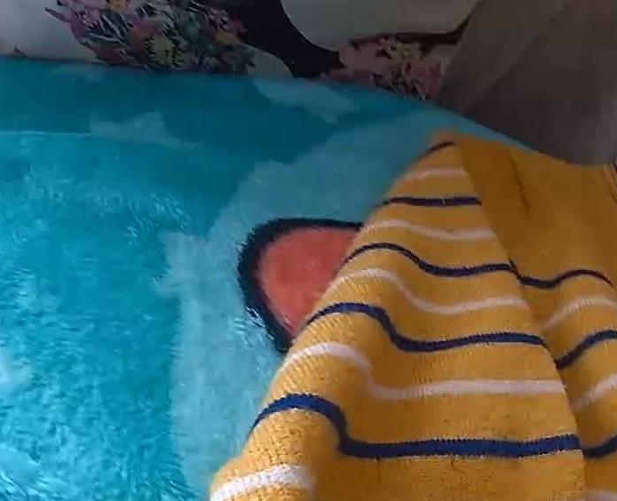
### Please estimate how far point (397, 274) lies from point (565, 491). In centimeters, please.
About 9.2 centimetres

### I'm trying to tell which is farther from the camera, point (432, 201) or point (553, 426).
Point (432, 201)

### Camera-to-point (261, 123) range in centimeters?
About 29.5 centimetres

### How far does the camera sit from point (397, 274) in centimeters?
About 19.1 centimetres

